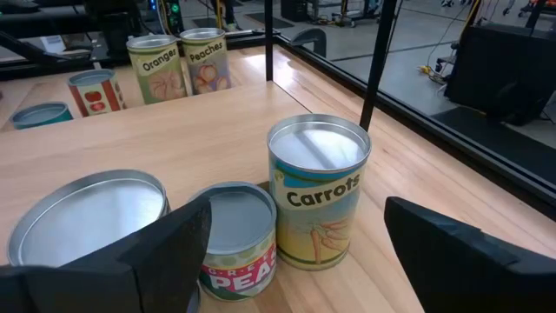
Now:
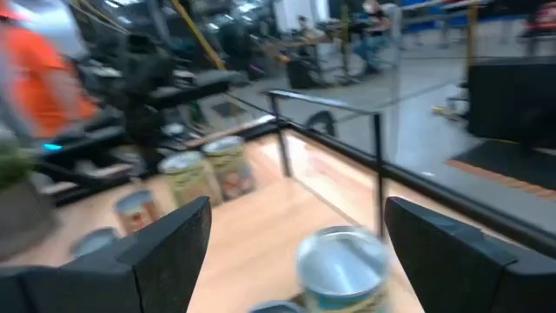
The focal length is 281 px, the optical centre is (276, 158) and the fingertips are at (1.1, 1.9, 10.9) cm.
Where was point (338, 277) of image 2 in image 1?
[312, 157]
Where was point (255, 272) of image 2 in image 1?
[220, 158]
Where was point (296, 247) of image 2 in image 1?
[270, 131]
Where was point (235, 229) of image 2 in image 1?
[203, 118]
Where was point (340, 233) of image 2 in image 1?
[321, 123]
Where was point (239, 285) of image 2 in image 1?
[201, 166]
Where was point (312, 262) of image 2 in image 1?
[286, 142]
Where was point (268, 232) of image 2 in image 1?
[240, 126]
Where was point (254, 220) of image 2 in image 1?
[226, 113]
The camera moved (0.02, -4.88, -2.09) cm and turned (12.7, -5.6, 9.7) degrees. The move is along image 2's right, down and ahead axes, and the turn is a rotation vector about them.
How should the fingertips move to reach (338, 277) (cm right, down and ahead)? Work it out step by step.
In image 1: (312, 157)
Lens distortion: small
Corrected for the turn = (312, 157) rotated by (-12.7, 5.6, -9.7) degrees = (346, 212)
Parallax in y = 212 − 277 = -65 px
Pixels from centre = 212 − 158 = 54 px
Depth = (focal length × move down − pixels from centre × move ahead) / parallax = (281 × (-4.88) − 54 × (-2.09)) / (-65) = (-1371.28 − (-112.86)) / (-65) = -1258.42 / (-65) = 19.4 cm
Right of the camera = (x − centre x) × depth / focal length = (338 − 276) × 19.4 / 281 = 4.3 cm
Down from the camera = (y − centre y) × depth / focal length = (277 − 158) × 19.4 / 281 = 8.2 cm
From the fingertips = (right, down, depth) − fingertips = (4.3, 8.2, 19.4) − (1.1, 1.9, 10.9) = (3.2, 6.3, 8.5) cm
Would closing now pinch that exact spot? no
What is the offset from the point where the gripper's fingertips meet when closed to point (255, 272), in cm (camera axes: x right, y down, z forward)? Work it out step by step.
In image 1: (220, 158)
Lens distortion: small
Corrected for the turn = (220, 158) rotated by (-12.7, 5.6, -9.7) degrees = (253, 228)
Parallax in y = 228 − 272 = -44 px
Pixels from centre = 228 − 158 = 70 px
Depth = (focal length × move down − pixels from centre × move ahead) / parallax = (281 × (-4.88) − 70 × (-2.09)) / (-44) = (-1371.28 − (-146.3)) / (-44) = -1224.98 / (-44) = 27.8 cm
Right of the camera = (x − centre x) × depth / focal length = (255 − 276) × 27.8 / 281 = -2.1 cm
Down from the camera = (y − centre y) × depth / focal length = (272 − 158) × 27.8 / 281 = 11.3 cm
From the fingertips = (right, down, depth) − fingertips = (-2.1, 11.3, 27.8) − (1.1, 1.9, 10.9) = (-3.2, 9.4, 16.9) cm
Would closing now pinch that exact spot? no
